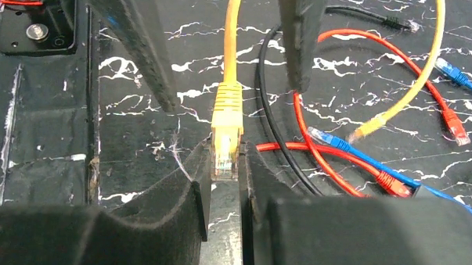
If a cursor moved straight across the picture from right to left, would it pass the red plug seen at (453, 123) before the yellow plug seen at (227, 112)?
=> Yes.
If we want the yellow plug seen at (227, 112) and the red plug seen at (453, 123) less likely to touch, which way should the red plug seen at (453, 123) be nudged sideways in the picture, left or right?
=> Right.
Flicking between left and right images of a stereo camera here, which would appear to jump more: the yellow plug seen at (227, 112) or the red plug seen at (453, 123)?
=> The yellow plug.
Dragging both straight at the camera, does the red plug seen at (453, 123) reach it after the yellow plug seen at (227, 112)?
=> Yes.
